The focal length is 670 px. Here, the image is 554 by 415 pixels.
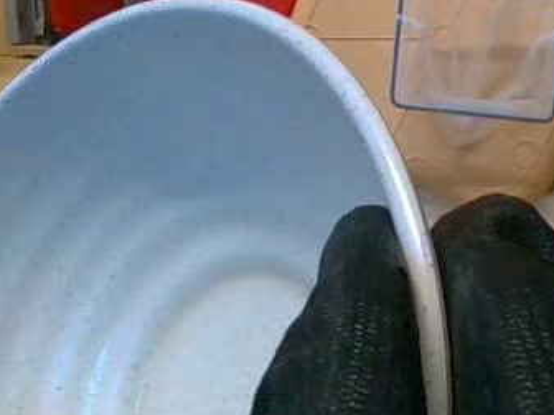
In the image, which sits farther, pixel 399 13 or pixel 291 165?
pixel 399 13

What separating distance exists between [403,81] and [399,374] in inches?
17.85

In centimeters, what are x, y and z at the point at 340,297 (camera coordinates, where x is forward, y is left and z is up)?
(7.0, -0.7, -0.9)

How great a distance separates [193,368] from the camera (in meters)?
0.175

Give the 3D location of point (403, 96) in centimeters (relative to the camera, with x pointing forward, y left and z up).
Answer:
(49.5, -9.6, 8.5)

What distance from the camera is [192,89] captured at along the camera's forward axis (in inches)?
6.17

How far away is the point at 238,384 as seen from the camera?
0.164 metres

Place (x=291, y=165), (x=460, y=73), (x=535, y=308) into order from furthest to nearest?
(x=460, y=73), (x=291, y=165), (x=535, y=308)

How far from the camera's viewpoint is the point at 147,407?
181mm

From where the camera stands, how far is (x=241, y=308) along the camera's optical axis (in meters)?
0.170

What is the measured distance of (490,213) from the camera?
8.1 centimetres

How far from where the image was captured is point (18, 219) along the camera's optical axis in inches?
7.45

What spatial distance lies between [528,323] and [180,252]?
0.130m

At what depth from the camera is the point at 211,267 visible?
0.177m

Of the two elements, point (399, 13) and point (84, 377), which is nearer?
point (84, 377)

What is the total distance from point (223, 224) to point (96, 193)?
3.7cm

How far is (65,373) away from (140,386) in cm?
2.3

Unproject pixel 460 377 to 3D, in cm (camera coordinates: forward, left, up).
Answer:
(6.5, -1.8, -1.7)

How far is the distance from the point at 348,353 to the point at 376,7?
501 mm

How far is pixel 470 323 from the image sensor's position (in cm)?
6.6

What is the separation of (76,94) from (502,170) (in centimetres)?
41.3

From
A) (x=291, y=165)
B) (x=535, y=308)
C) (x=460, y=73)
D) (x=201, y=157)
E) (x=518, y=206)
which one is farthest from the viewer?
(x=460, y=73)

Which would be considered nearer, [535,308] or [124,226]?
[535,308]
